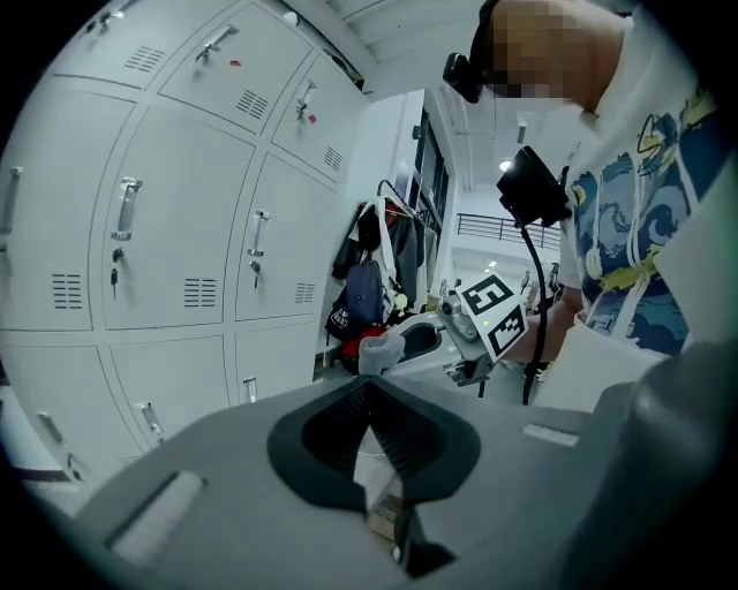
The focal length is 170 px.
closest to lens, the point at (481,279) or the point at (328,312)	The point at (481,279)
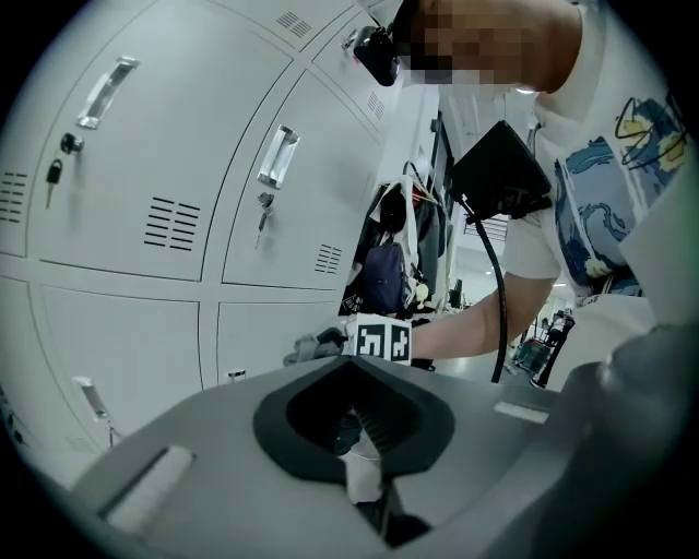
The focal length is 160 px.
closest to lens, the point at (429,178) or the point at (240,333)	The point at (240,333)
